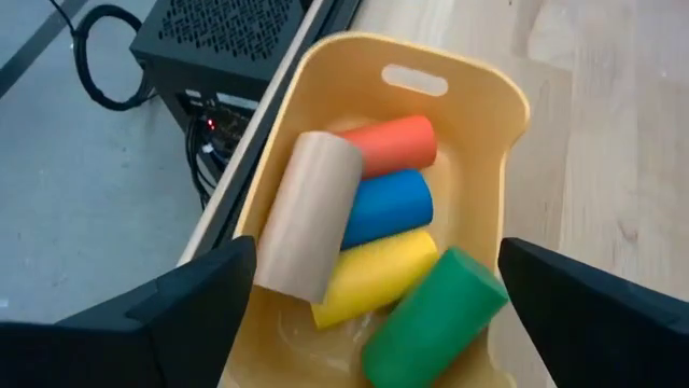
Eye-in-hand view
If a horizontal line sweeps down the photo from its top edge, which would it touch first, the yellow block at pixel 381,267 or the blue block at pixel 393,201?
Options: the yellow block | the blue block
the blue block
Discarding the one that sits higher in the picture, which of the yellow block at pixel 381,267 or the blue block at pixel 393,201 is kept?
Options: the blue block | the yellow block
the yellow block
